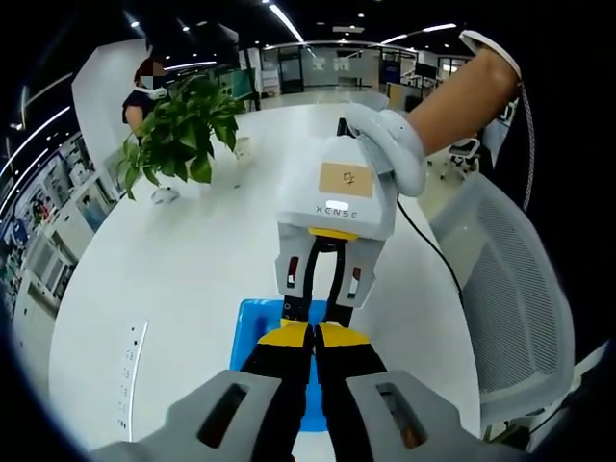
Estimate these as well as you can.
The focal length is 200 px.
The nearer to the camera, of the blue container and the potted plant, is the blue container.
